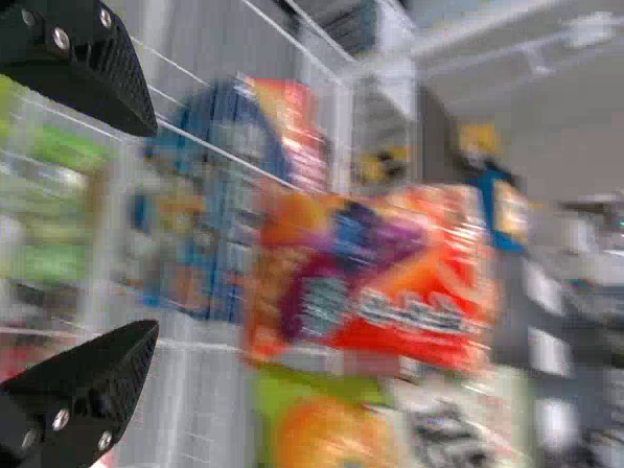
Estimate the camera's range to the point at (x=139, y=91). 14.4 cm
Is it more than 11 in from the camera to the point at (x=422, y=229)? yes
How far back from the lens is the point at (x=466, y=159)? 144.9 cm
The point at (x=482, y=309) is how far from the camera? 33.1 cm
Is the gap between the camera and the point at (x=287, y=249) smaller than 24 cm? no
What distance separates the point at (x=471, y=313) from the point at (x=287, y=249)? 15.6 cm
